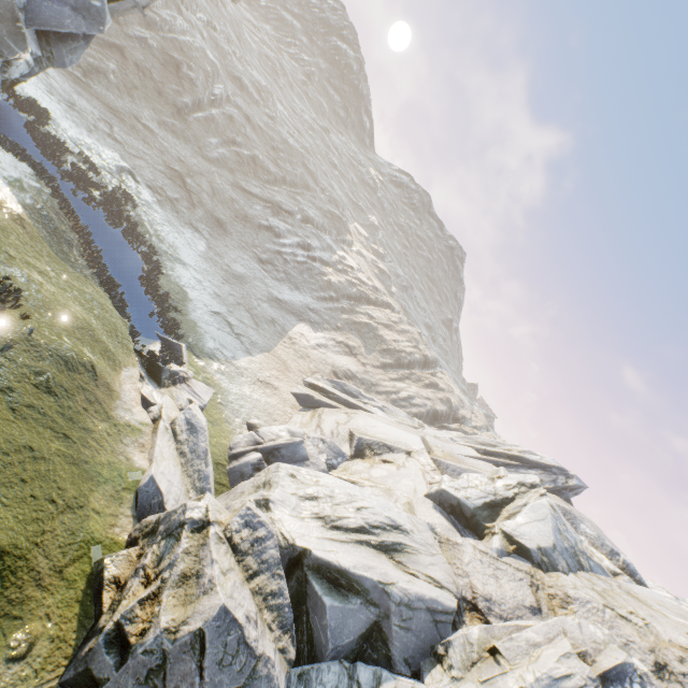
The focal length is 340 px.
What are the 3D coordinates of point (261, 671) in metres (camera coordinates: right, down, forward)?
(-1.19, 4.73, 4.97)

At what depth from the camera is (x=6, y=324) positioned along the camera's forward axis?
248 inches

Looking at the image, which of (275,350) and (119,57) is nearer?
(275,350)

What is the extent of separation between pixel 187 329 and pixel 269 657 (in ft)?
44.7

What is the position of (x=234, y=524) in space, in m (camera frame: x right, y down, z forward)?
(-2.07, 3.42, 6.53)

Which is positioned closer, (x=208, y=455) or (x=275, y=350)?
(x=208, y=455)

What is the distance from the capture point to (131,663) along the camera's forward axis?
4.52 metres

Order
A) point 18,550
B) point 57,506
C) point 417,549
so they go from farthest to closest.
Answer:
point 417,549, point 57,506, point 18,550

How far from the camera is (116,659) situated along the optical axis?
15.1 ft

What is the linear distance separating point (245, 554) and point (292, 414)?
12.5 metres

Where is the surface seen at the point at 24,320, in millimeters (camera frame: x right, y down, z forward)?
(-6304, -456, 6781)

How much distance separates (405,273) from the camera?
3017 inches

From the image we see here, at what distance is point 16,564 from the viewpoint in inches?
187

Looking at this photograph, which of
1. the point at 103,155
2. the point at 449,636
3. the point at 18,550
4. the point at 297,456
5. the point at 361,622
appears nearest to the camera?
the point at 18,550

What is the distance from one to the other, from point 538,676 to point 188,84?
41.8 meters

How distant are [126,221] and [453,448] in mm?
21203

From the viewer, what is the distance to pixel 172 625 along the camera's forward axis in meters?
4.74

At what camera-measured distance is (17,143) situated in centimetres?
1291

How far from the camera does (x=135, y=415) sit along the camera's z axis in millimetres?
9125

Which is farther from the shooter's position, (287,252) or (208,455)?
(287,252)

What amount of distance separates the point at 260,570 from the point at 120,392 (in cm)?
584

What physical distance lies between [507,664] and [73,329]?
39.1 ft

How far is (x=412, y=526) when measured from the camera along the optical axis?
10906 millimetres
